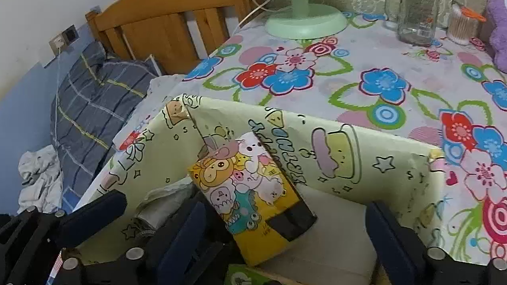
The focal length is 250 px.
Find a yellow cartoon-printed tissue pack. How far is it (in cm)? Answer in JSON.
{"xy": [238, 177], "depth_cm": 14.1}
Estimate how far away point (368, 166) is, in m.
0.146
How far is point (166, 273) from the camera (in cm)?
7.0
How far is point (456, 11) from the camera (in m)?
0.356
